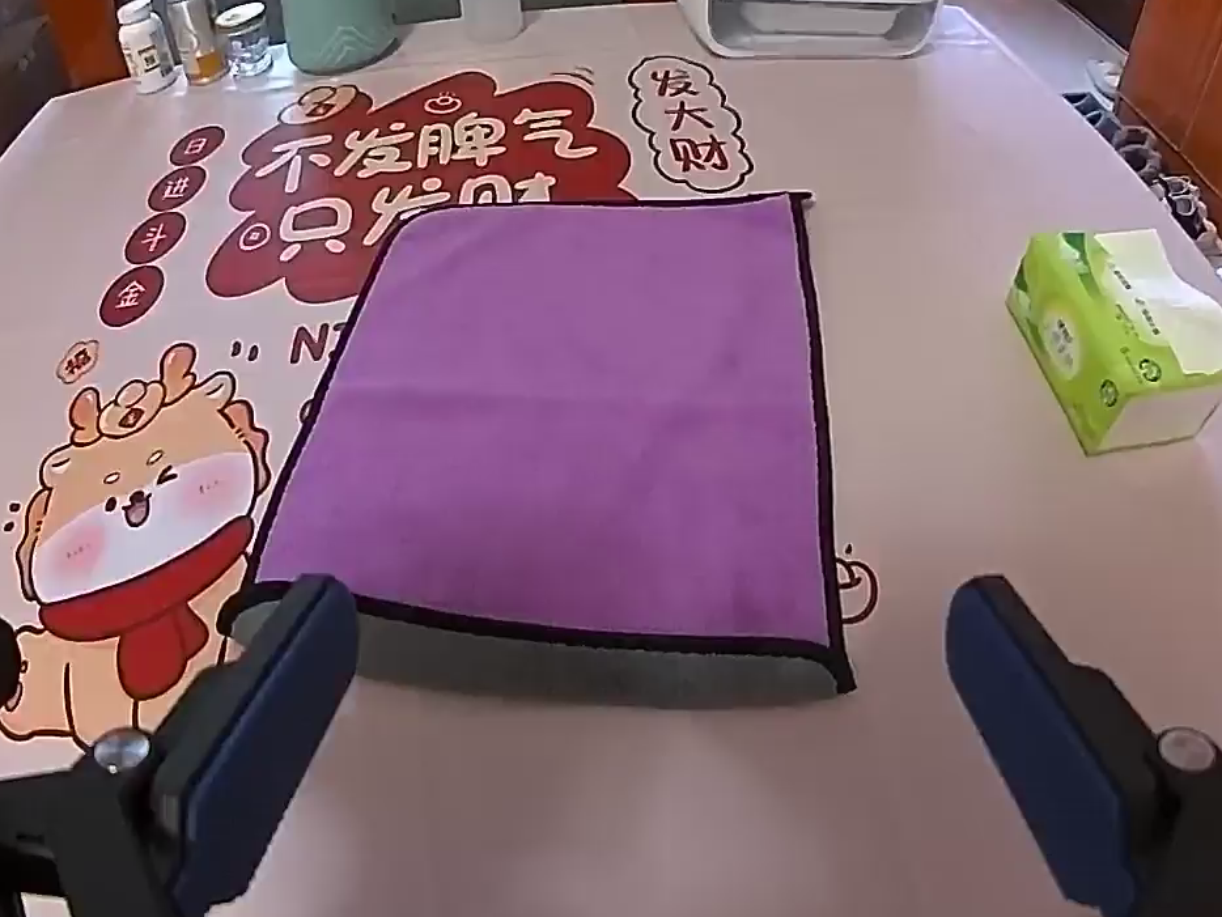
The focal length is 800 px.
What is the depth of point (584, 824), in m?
0.30
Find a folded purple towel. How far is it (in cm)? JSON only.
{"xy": [577, 428], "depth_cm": 43.5}
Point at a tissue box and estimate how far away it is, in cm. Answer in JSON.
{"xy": [1119, 348], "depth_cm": 39.8}
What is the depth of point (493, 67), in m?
0.72
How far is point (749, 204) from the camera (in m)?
0.56
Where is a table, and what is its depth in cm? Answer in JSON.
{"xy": [975, 502], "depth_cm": 40.9}
